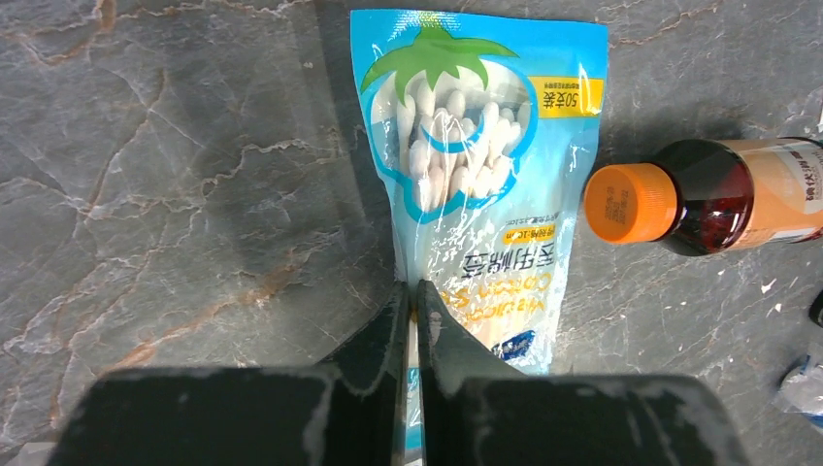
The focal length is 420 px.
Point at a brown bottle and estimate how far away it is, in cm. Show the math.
Position in the image: (718, 196)
Opposite edges: (702, 139), (704, 253)
Apparent span = √((704 − 702)² + (253 − 139)²) = 114 px
Real span ≈ 4.1 cm
Distance from the camera = focal length × real span / apparent span = 420 × 4.1 / 114 = 15.1 cm
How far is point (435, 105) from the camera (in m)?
0.126
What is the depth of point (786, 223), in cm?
15.1
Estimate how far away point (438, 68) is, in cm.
12.4
